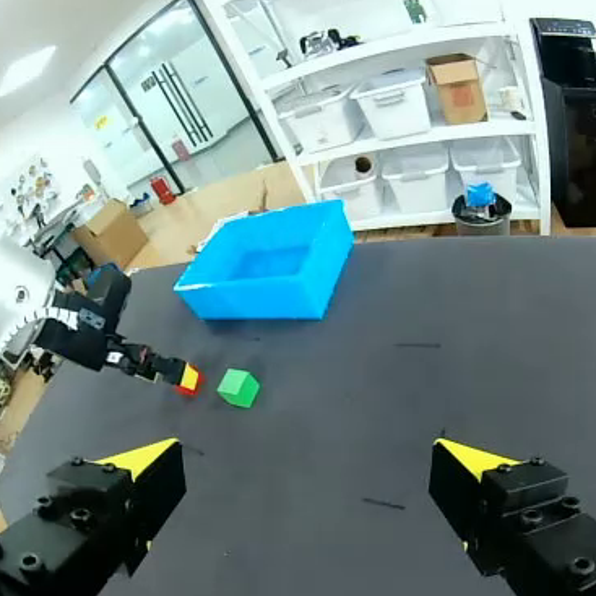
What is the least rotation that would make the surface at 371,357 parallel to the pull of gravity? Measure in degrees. ~90 deg
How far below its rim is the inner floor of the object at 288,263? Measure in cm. ~6.9 centimetres
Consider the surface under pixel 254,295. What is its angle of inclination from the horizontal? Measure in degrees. ~90 deg
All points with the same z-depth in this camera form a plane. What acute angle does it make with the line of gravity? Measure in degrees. ~37 deg
